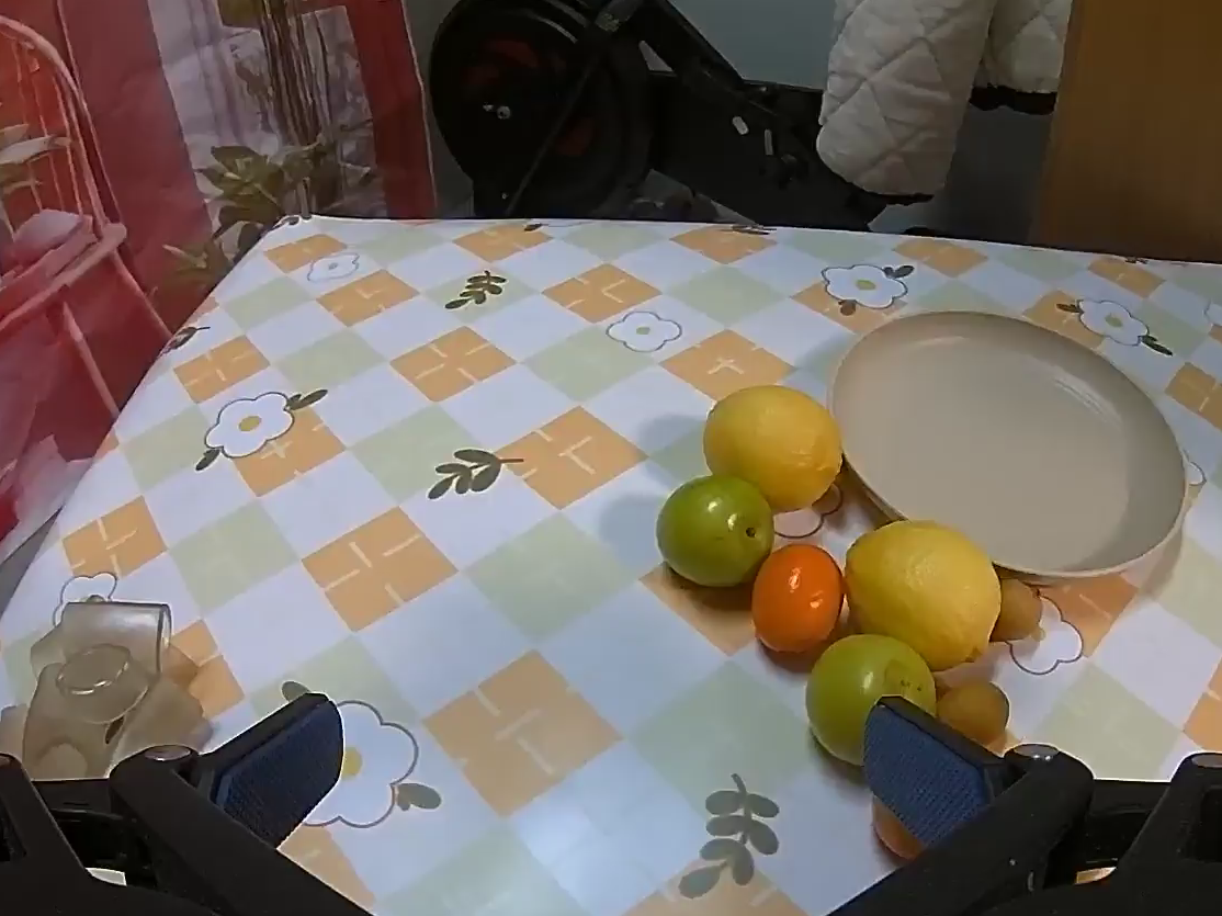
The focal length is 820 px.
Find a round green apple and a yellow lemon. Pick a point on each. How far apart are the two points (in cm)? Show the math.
Round green apple: at (713, 528), depth ≈ 32.1 cm
Yellow lemon: at (773, 439), depth ≈ 33.9 cm
Gap in the image plane ≈ 4.6 cm
Depth gap = 33.9 - 32.1 = 1.8 cm
Straight-line distance = √(gap in the image plane² + depth gap²) = √(4.6² + 1.8²) = 4.9 cm
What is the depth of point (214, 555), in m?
0.38
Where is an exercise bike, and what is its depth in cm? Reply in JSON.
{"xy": [573, 82], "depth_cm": 118.6}
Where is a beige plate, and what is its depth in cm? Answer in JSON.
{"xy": [981, 425], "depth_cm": 39.8}
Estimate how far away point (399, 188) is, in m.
1.13
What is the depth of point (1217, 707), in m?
0.28
